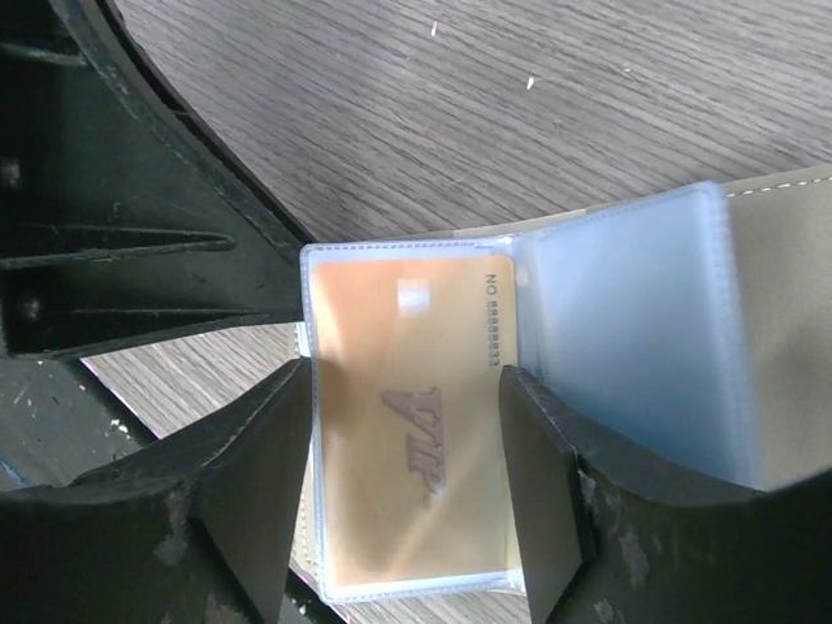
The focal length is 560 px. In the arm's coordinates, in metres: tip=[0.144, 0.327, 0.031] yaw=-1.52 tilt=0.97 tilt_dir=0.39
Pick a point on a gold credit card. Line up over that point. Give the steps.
Gold credit card: at (411, 430)
Going straight down, the gripper lands at: (402, 377)
Error right in the picture ≈ 0.001 m
Error up in the picture ≈ -0.015 m
Picture right, in the arm's axes = (cos(yaw), sin(yaw)) = (cos(-1.52), sin(-1.52)) = (0.051, -0.999)
Picture up, in the arm's axes = (-sin(yaw), cos(yaw)) = (0.999, 0.051)
Move = error right × picture right + error up × picture up = 0.001 × (0.051, -0.999) + (-0.015) × (0.999, 0.051) = (-0.015, -0.002) m
New position = tip + move = (0.144, 0.327) + (-0.015, -0.002) = (0.129, 0.325) m
Length of the move = √((-0.015)² + (-0.002)²) = 0.015 m
Lined up to begin with (within 0.02 m)? 0.015 < 0.02, so yes
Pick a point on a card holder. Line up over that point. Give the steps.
Card holder: at (823, 299)
Going straight down, the gripper lands at: (402, 377)
Error right in the picture ≈ 0.096 m
Error up in the picture ≈ 0.020 m
Picture right, in the arm's axes = (cos(yaw), sin(yaw)) = (cos(-1.52), sin(-1.52)) = (0.051, -0.999)
Picture up, in the arm's axes = (-sin(yaw), cos(yaw)) = (0.999, 0.051)
Move = error right × picture right + error up × picture up = 0.096 × (0.051, -0.999) + 0.020 × (0.999, 0.051) = (0.025, -0.095) m
New position = tip + move = (0.144, 0.327) + (0.025, -0.095) = (0.169, 0.232) m
Length of the move = √(0.025² + (-0.095)²) = 0.098 m
Lined up to begin with (within 0.02 m)? 0.098 ≥ 0.02, so no
